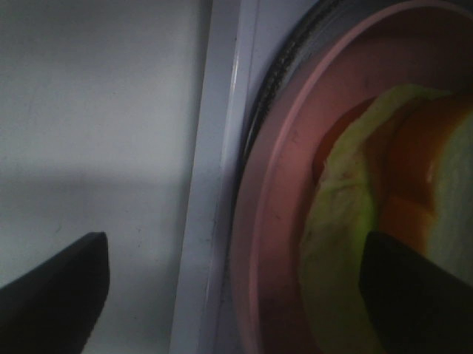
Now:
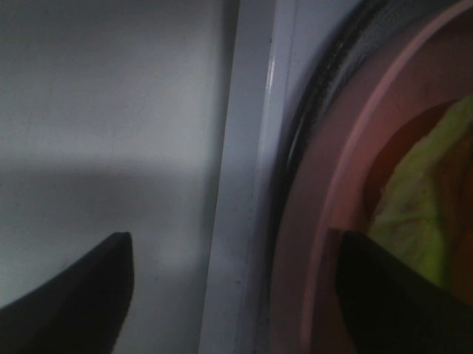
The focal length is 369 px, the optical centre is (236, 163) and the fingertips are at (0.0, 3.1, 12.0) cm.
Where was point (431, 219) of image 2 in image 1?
[363, 185]
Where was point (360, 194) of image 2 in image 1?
[309, 167]
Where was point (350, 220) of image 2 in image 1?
[300, 189]
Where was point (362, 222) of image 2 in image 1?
[310, 190]
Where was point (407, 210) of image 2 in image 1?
[344, 179]
